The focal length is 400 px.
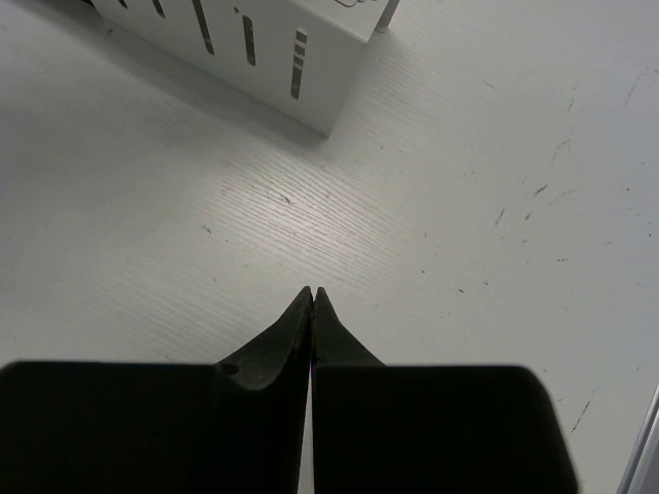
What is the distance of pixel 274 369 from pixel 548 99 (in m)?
0.360

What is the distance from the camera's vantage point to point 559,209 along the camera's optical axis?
33.1 centimetres

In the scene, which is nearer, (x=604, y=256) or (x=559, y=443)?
(x=559, y=443)

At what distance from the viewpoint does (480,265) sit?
31.8 centimetres

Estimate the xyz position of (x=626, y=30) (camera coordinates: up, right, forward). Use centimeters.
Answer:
(19.8, 26.3, 35.4)

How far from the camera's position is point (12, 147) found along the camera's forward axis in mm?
276

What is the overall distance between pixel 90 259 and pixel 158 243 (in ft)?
0.153

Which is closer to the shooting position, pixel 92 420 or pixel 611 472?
pixel 92 420

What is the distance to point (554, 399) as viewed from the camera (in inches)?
12.52

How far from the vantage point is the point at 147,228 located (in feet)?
0.935

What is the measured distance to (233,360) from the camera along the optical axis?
0.273 ft

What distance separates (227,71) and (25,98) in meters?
0.143

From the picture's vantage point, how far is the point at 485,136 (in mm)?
327

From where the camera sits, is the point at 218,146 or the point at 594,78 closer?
the point at 218,146

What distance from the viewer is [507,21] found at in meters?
0.338

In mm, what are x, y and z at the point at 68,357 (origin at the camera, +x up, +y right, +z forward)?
(-71, -178, 272)

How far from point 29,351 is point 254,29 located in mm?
253
